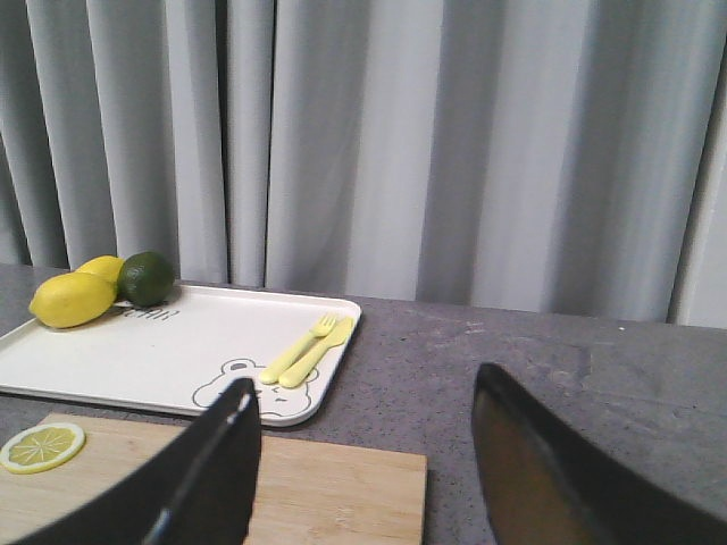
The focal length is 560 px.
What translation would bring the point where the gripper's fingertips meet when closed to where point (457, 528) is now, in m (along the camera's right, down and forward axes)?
(0.065, 0.157, 0.280)

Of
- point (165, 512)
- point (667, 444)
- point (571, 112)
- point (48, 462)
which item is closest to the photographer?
point (165, 512)

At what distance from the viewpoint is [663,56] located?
2.149 feet

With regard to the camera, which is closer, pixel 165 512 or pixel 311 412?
pixel 165 512

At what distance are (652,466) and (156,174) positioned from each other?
0.712 m

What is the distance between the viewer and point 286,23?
0.688 metres

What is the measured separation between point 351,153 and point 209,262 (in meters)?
0.258

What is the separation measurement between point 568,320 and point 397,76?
0.385 meters

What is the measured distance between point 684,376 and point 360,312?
0.364 metres

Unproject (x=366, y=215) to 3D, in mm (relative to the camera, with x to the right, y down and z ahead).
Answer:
(9, -64, 807)

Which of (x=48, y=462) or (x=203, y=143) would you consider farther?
(x=203, y=143)

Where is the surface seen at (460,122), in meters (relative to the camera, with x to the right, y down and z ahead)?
(0.130, -0.177, 0.721)

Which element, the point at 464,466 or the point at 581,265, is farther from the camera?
the point at 581,265

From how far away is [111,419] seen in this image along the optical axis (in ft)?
1.577

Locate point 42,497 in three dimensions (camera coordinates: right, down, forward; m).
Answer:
(-0.222, 0.167, 0.395)

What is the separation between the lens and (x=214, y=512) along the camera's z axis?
8.1cm

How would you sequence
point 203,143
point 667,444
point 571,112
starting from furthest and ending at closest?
point 203,143 → point 571,112 → point 667,444

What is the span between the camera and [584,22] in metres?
0.636

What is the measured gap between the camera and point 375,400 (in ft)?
1.790

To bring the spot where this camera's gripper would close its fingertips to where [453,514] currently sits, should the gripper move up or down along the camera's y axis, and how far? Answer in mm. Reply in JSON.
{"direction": "down", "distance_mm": 153}

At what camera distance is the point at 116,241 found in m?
0.887

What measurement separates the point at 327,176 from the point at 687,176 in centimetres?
45.0

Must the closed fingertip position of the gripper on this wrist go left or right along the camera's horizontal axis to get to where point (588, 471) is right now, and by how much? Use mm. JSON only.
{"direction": "right", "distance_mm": 27}

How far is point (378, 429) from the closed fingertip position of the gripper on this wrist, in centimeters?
40.5

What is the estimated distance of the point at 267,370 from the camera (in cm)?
57.3

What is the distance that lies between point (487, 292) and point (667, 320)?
0.230m

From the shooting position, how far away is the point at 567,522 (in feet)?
0.216
